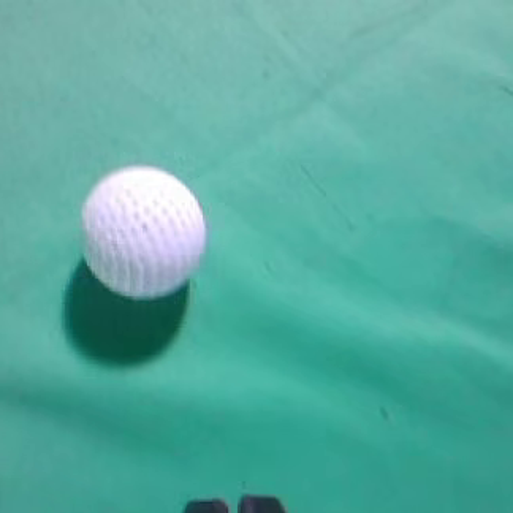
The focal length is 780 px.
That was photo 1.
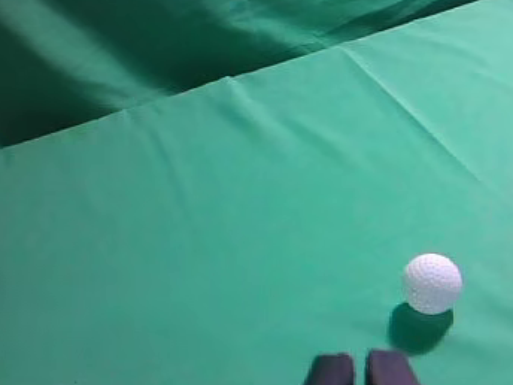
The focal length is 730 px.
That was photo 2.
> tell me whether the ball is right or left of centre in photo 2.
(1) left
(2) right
(2)
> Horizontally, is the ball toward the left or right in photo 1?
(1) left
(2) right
(1)
